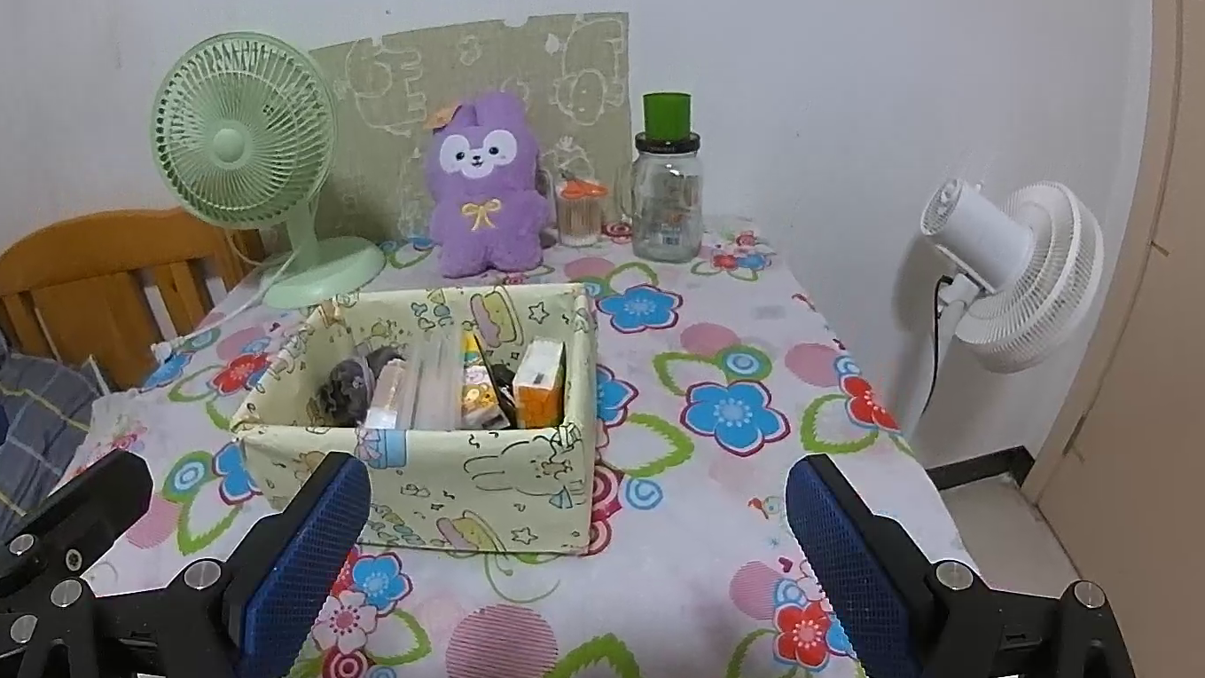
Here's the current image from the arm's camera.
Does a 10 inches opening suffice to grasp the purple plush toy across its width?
Yes

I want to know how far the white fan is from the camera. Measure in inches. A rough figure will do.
21 inches

